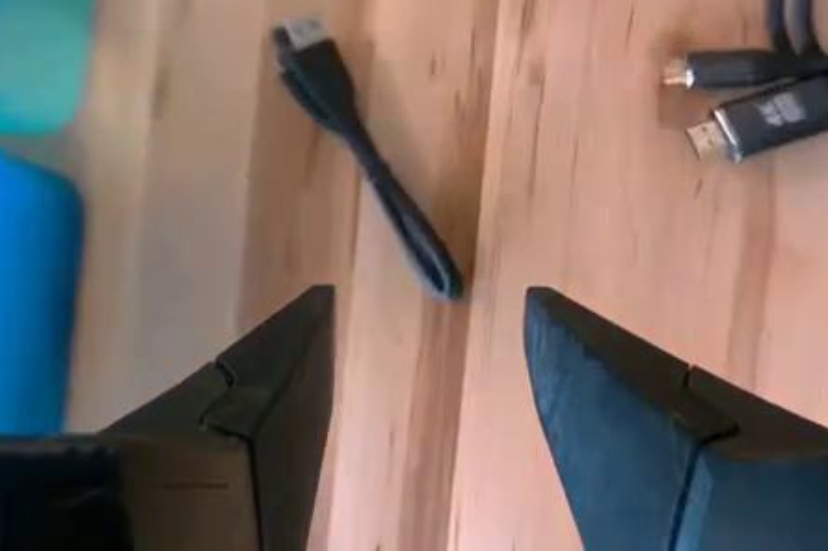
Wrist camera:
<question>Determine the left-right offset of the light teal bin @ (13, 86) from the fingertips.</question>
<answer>Left by 13.6 cm</answer>
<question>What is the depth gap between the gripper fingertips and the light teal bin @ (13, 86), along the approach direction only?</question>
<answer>About 11.3 cm</answer>
